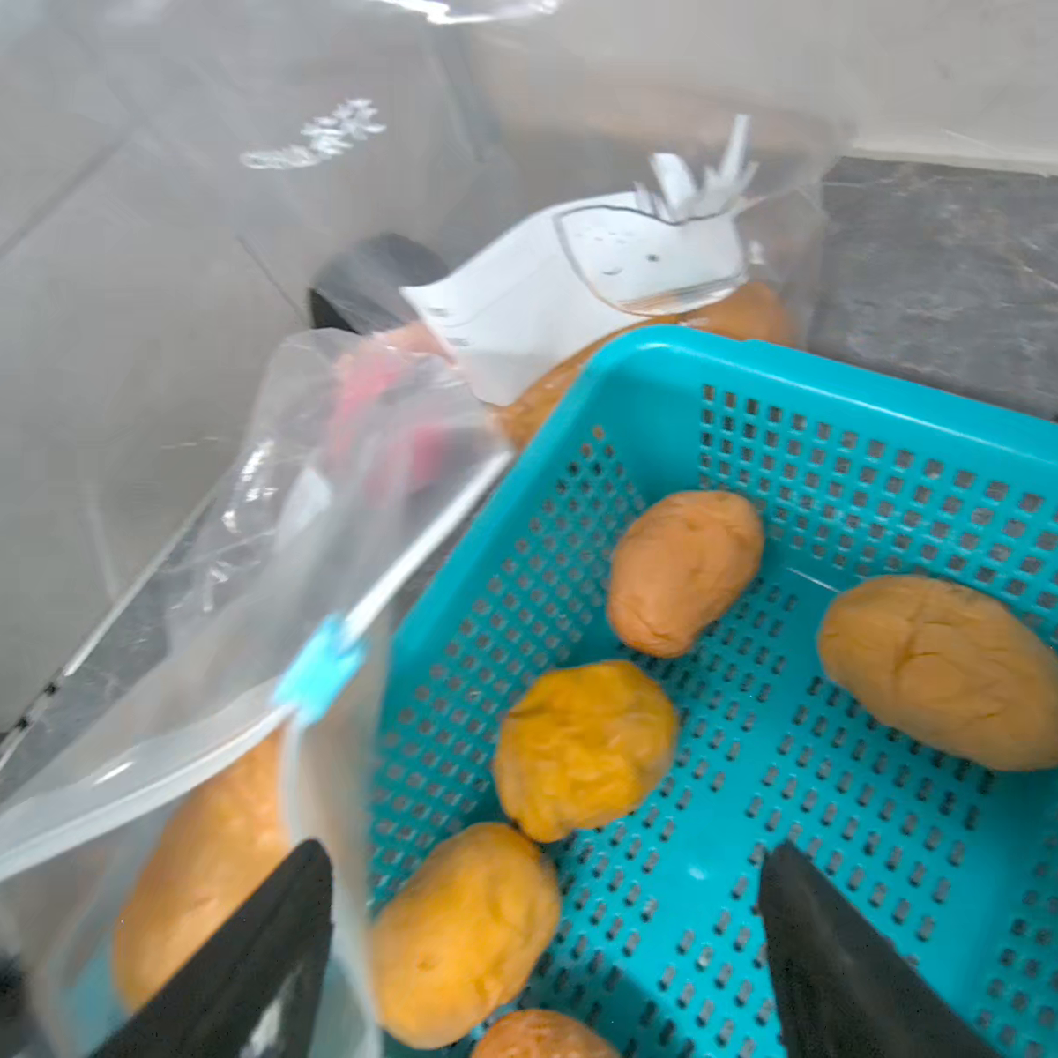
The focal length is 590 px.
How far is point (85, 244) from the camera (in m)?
0.430
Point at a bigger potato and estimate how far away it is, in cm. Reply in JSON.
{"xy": [687, 556], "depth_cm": 27.4}
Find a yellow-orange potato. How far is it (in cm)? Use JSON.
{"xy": [928, 648], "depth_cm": 22.4}
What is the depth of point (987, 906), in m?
0.224
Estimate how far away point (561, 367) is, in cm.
28.1
